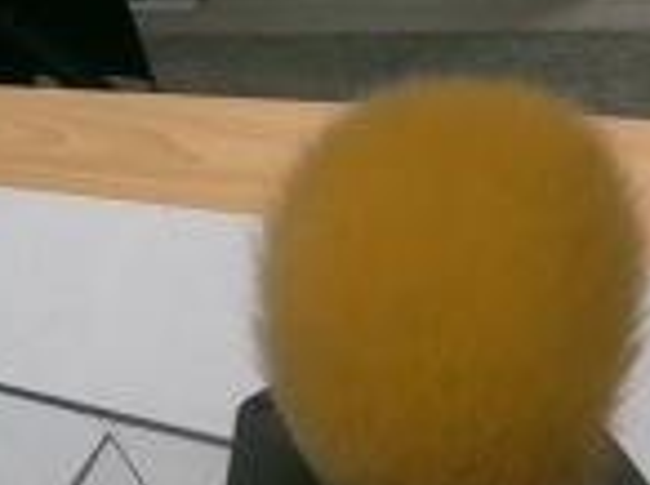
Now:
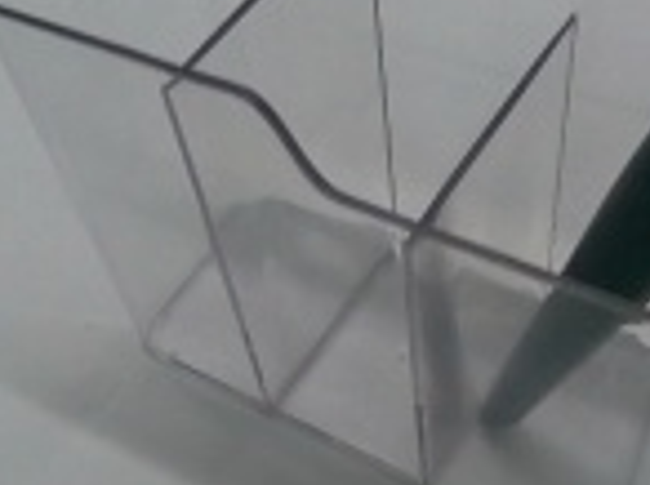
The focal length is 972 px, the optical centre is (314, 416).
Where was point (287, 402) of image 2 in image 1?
out of view
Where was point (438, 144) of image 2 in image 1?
out of view
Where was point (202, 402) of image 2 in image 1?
out of view
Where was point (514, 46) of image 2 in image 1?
out of view
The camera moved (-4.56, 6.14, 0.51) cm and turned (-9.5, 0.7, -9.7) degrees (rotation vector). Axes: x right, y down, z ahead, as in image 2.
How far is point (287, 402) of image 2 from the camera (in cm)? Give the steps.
In image 1: out of view, so can't triangulate
Estimated depth ≈ 22.0 cm
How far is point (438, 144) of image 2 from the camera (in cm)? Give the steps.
In image 1: out of view, so can't triangulate
Estimated depth ≈ 21.2 cm
